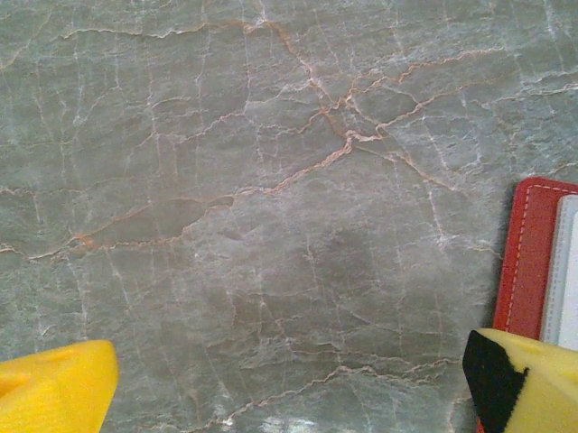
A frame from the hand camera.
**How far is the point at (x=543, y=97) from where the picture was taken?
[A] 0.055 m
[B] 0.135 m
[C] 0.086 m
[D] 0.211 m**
[B] 0.135 m

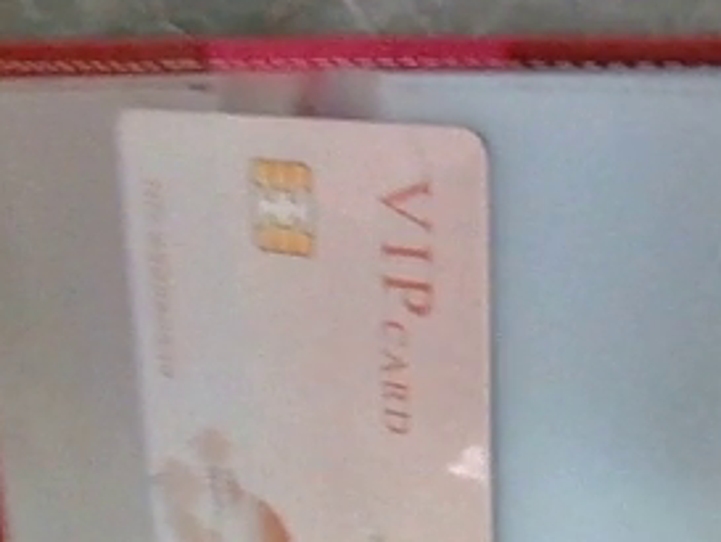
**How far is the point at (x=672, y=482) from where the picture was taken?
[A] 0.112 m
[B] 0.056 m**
[A] 0.112 m

